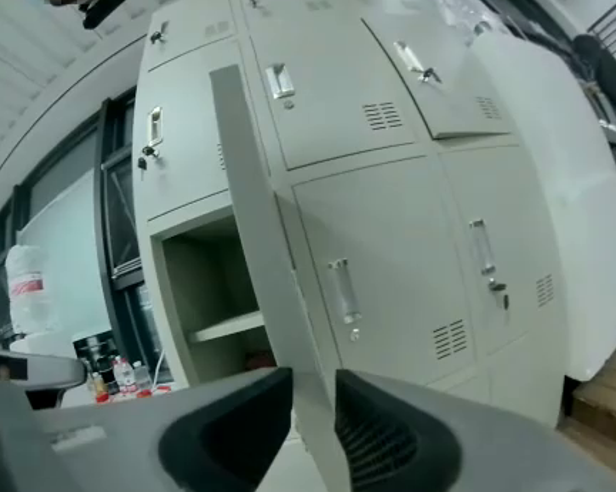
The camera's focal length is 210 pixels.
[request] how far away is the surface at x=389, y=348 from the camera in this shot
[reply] Approximately 13.2 inches.
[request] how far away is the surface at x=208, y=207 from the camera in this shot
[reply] Approximately 14.7 inches.
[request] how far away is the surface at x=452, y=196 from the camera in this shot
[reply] Approximately 14.2 inches.
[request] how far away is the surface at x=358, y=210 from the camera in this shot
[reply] Approximately 14.3 inches.
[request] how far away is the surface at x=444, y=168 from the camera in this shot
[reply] Approximately 14.5 inches.
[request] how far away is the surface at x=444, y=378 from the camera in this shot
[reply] Approximately 12.7 inches.
